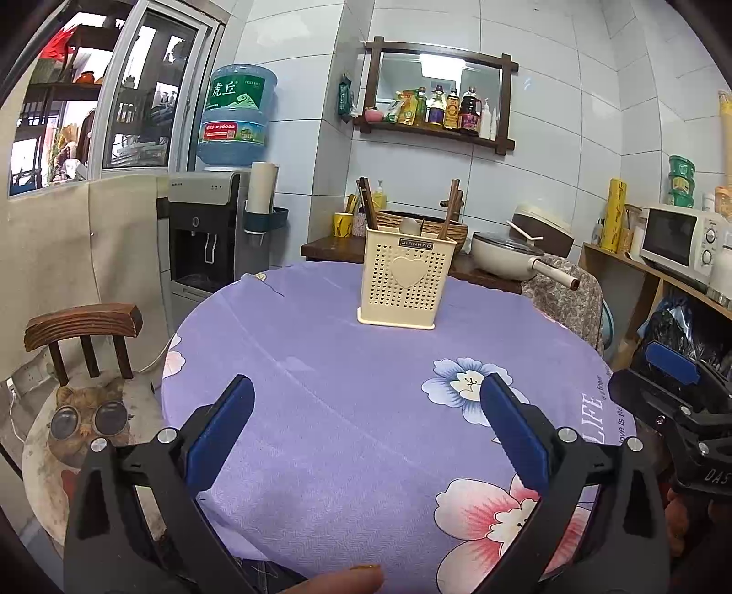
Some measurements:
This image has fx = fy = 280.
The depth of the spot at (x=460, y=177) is 120.3 cm.
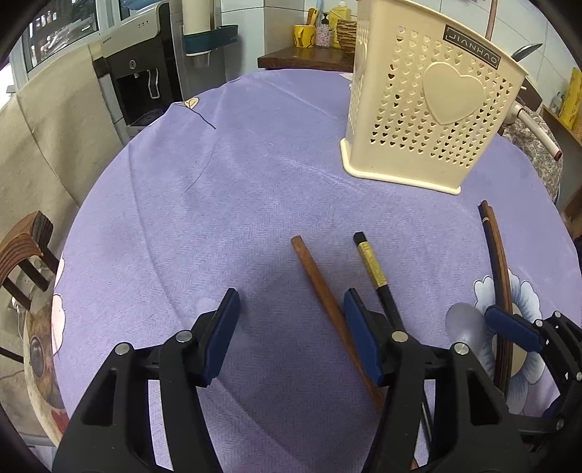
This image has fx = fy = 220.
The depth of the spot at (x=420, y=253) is 14.4 cm.
